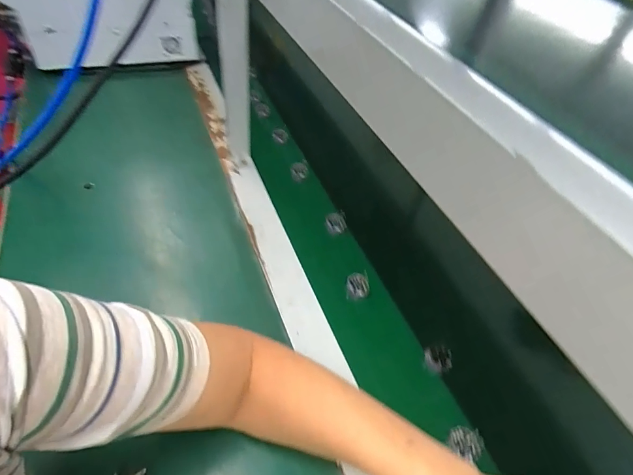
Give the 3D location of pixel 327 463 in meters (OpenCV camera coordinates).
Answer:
(0.011, 0.222, 0.395)

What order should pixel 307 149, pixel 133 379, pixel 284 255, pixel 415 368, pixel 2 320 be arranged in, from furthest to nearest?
pixel 307 149 → pixel 284 255 → pixel 415 368 → pixel 133 379 → pixel 2 320

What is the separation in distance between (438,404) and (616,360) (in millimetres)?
561

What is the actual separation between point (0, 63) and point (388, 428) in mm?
1094

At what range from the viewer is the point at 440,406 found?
42.8cm

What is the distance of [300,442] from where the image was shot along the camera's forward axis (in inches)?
13.21

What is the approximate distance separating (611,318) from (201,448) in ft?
2.519

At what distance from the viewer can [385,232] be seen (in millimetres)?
1106

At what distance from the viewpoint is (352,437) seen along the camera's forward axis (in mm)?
308

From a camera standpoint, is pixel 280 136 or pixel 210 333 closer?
pixel 210 333

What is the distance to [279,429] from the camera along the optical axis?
0.338 metres

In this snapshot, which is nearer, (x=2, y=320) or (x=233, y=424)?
(x=2, y=320)

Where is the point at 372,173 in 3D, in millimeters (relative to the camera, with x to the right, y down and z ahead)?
(141, -162, 1016)

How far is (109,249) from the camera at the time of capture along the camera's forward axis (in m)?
0.564

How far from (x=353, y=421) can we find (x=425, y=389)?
0.503 ft

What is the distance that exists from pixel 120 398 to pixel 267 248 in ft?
1.018

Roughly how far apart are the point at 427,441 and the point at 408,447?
0.019 meters

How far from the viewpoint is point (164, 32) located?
2.679 feet

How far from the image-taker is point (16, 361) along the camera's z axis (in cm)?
19.8

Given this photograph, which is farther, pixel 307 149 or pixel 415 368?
pixel 307 149

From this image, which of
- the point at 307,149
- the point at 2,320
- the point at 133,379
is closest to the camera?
the point at 2,320

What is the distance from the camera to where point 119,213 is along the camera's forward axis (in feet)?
1.934

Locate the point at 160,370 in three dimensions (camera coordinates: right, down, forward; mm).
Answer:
(-105, 90, 270)
